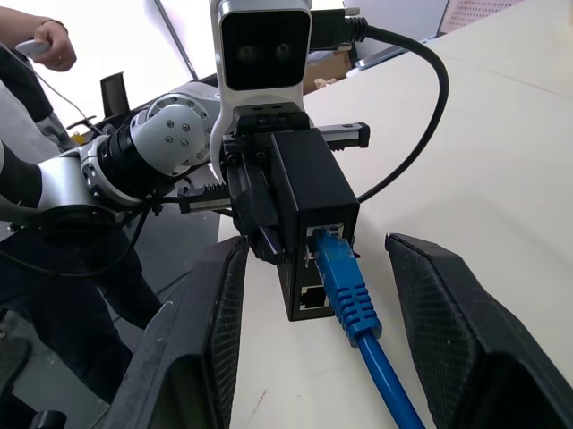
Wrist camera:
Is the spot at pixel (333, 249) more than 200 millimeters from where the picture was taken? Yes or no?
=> no
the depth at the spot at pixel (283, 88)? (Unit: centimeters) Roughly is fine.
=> 18 centimeters
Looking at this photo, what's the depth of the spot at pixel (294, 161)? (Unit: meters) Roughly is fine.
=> 0.13 meters
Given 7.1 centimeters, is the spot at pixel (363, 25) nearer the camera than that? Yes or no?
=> no
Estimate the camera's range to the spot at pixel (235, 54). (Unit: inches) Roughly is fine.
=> 6 inches
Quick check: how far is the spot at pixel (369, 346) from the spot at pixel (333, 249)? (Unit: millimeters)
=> 33 millimeters
